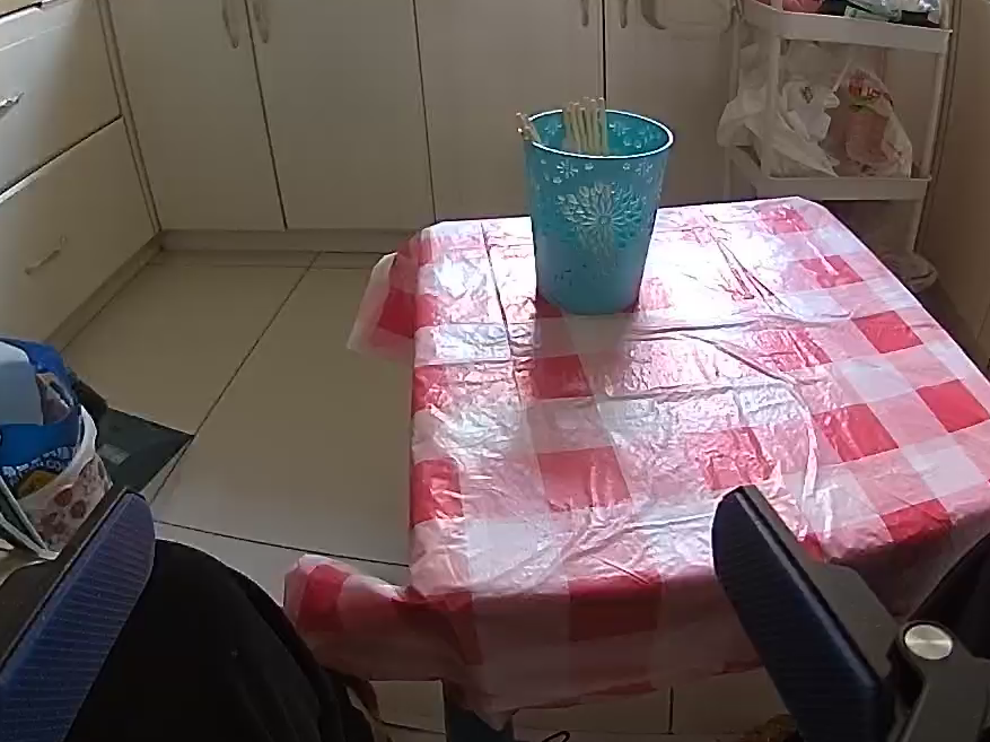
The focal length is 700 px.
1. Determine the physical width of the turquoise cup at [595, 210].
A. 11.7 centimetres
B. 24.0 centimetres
A
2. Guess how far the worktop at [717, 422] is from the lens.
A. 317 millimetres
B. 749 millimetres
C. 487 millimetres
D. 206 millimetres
C
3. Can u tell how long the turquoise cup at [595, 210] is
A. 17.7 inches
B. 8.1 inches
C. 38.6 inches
B
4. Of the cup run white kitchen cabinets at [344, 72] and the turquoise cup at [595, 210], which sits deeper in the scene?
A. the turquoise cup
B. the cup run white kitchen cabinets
B
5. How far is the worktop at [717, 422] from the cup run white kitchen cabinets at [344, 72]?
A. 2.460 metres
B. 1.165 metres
B
